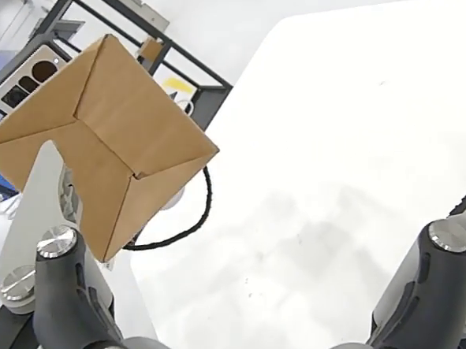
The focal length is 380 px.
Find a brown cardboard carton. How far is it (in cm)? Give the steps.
Position in the image: (131, 147)
Endpoints: (39, 88), (159, 210)
Size in the image = sqrt((159 - 39)^2 + (210 - 88)^2) = 171 px
True size ≈ 8.1 cm
Distance from the camera = focal length * true size / size in the image = 380 * 8.1 / 171 = 18.0 cm
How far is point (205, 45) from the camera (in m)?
3.248
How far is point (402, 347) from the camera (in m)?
0.063
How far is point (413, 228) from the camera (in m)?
0.348
